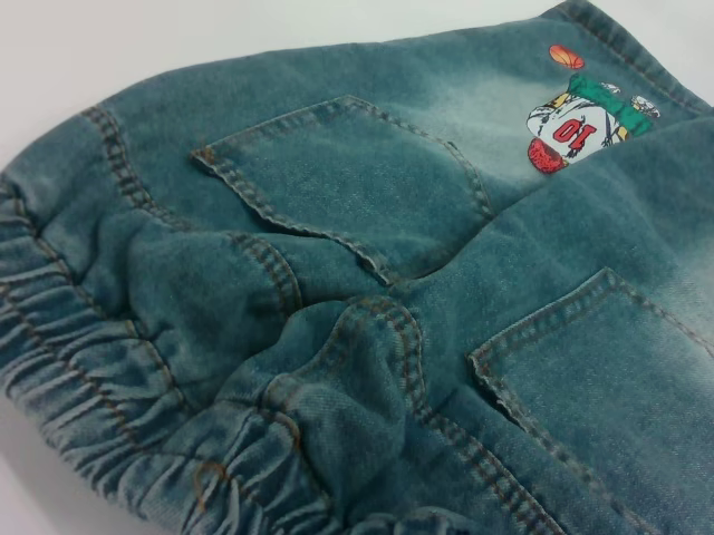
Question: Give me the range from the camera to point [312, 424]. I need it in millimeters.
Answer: Looks like 220 millimeters.

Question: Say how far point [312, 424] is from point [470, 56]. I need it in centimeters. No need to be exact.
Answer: I'd say 31 centimeters.

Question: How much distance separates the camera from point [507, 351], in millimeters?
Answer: About 277 millimeters from the camera.

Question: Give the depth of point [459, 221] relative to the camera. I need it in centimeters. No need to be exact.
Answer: I'd estimate 34 centimeters.

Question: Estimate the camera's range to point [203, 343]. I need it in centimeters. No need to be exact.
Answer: 24 centimeters, roughly.

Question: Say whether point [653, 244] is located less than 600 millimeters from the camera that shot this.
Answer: Yes.

